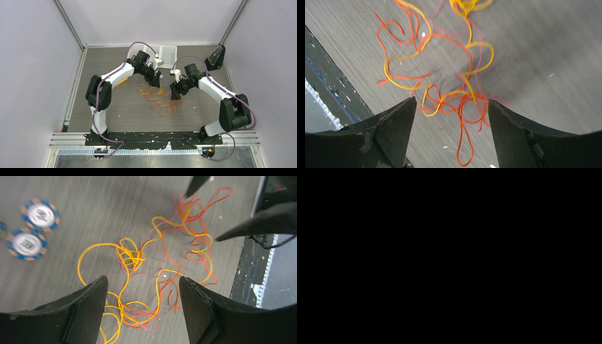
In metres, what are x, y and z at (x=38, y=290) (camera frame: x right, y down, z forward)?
(-0.146, 0.039, 0.199)

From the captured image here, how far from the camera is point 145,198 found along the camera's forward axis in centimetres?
25.6

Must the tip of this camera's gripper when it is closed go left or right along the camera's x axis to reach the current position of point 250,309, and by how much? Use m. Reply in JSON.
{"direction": "right", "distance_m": 0.047}

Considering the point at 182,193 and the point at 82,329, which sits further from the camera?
the point at 182,193

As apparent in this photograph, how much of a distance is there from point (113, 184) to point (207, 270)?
24.5cm

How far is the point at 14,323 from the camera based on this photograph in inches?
1.77

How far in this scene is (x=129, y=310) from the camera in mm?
255

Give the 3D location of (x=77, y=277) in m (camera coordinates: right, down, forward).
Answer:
(-0.102, 0.026, 0.219)

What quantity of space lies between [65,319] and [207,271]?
0.30m

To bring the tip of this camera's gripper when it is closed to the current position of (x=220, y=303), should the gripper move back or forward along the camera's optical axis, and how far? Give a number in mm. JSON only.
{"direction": "back", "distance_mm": 71}

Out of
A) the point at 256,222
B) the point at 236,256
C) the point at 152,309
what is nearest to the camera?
the point at 256,222

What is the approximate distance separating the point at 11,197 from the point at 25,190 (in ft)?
0.06

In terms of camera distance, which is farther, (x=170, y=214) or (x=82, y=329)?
(x=170, y=214)

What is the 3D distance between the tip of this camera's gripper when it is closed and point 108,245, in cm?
11.2

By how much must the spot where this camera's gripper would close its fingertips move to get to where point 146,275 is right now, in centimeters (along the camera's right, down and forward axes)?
(-0.1, 0.9, 11.5)

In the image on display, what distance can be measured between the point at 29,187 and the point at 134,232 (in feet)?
0.49

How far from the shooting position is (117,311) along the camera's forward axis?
0.25m

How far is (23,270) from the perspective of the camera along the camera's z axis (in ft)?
0.63

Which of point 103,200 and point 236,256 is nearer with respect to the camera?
point 103,200

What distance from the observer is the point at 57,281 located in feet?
0.68

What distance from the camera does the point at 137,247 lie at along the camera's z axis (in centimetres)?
25.4

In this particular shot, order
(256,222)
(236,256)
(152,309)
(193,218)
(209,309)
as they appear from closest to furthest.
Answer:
(209,309) < (256,222) < (152,309) < (193,218) < (236,256)

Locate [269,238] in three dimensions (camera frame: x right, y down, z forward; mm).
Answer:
(327, -59, 403)

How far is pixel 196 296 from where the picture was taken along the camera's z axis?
0.329 feet

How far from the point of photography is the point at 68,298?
8.8 centimetres

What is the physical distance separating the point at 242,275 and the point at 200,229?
6.85 inches

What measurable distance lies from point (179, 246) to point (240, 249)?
0.18 meters
